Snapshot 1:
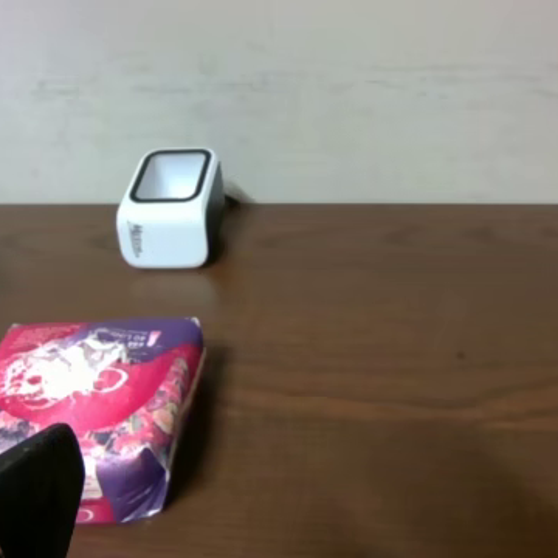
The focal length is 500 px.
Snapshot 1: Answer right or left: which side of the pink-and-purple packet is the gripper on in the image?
Right.
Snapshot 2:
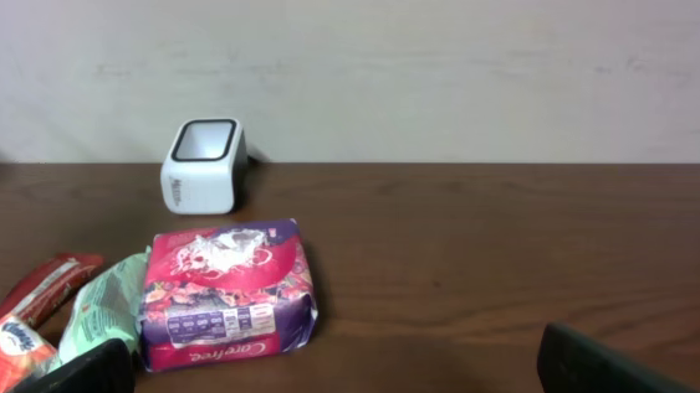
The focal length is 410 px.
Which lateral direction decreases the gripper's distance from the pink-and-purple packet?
Left.
